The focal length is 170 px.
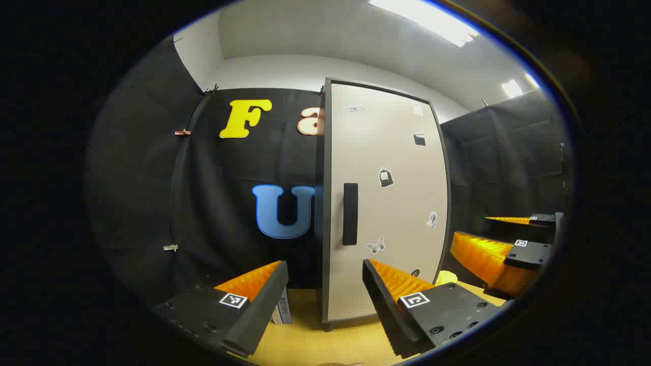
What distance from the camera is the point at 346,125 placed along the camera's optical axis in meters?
0.38

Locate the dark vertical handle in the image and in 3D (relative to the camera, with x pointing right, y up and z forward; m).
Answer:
(350, 214), at (0.055, -0.068, 0.320)

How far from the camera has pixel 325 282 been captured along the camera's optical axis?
33.3 centimetres

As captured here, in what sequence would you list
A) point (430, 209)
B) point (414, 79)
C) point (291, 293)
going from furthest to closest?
point (414, 79) > point (291, 293) > point (430, 209)

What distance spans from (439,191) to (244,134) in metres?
0.96

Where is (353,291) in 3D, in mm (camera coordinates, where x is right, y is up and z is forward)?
(79, -315, 333)

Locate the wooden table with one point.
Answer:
(305, 341)

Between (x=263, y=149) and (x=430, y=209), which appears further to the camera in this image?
(x=263, y=149)

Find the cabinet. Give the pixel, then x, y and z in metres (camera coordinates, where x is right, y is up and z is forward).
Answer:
(387, 203), at (0.151, -0.049, 0.362)

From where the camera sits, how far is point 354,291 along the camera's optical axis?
0.33 meters

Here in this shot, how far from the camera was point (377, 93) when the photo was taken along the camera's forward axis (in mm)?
409

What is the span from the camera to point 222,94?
801 mm

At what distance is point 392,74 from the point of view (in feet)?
4.00

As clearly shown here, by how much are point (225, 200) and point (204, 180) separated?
175 mm

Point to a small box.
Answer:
[283, 308]

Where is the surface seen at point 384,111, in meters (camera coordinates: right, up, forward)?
(0.174, 0.239, 0.398)

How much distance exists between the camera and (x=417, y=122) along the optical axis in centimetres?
40.5

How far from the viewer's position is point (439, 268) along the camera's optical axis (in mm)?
352

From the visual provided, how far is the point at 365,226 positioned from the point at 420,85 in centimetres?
190.0

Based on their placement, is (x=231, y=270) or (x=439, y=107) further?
(x=439, y=107)

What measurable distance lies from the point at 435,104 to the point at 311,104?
1.33 meters
